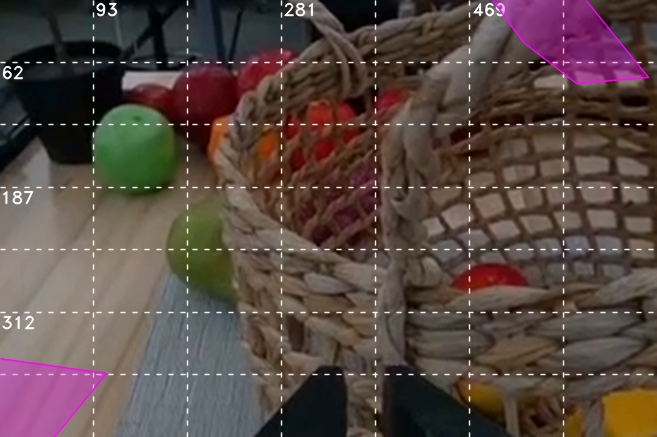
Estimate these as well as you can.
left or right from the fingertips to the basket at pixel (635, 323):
right
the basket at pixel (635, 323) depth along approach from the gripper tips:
6.1 centimeters
